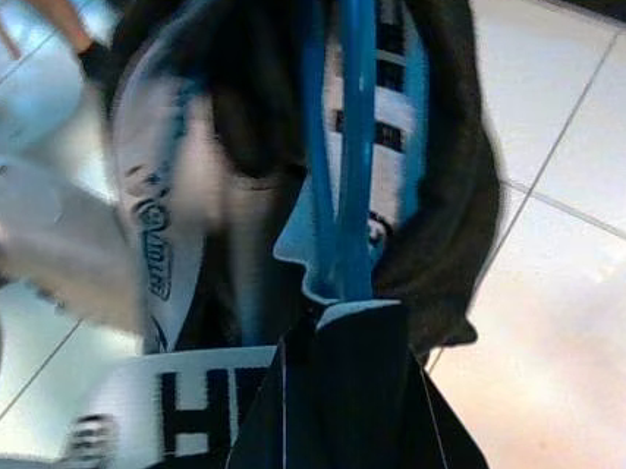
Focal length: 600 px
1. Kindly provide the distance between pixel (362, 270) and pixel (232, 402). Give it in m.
0.036 m.
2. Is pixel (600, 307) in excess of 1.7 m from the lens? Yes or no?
No.
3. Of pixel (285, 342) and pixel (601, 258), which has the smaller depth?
Pixel (285, 342).
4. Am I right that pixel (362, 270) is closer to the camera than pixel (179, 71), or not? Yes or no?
Yes.
